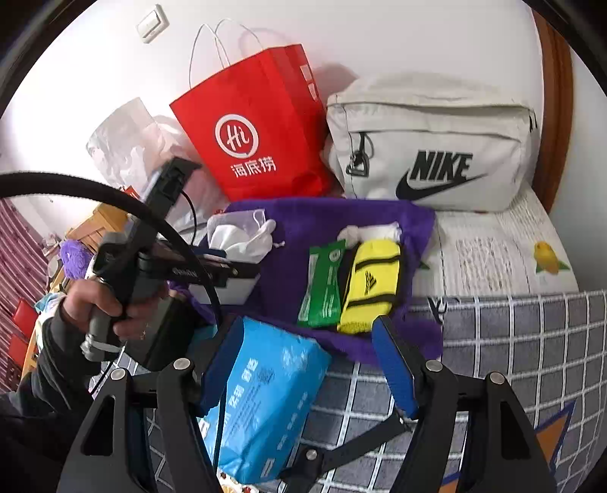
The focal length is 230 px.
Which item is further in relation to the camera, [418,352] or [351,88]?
[351,88]

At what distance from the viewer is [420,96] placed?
233mm

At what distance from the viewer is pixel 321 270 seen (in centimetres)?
29.4

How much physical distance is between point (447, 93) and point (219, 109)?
345mm

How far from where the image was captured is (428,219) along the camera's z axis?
10.87 inches

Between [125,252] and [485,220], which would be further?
[485,220]

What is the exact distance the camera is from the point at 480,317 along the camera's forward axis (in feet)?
0.615

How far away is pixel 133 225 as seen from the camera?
147 millimetres

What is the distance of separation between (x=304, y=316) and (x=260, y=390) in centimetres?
10.7

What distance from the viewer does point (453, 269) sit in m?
0.249

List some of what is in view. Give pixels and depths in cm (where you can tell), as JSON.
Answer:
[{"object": "beige Nike bag", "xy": [436, 151], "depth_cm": 24.9}, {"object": "grey checked cover", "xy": [512, 341]}, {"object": "blue tissue pack", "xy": [262, 402], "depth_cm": 16.6}, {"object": "dark box", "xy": [167, 330], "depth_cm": 26.0}, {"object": "red paper bag", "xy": [257, 125], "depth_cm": 30.9}]

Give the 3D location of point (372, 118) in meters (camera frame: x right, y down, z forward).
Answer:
(0.085, -0.186, 0.265)

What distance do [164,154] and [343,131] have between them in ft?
1.166

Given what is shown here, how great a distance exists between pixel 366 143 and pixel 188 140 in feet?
1.417

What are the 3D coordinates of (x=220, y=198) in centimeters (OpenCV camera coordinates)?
(-19.8, -13.4, 48.9)

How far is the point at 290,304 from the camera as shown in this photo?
285mm

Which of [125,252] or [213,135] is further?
[213,135]

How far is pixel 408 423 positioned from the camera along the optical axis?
0.531 feet
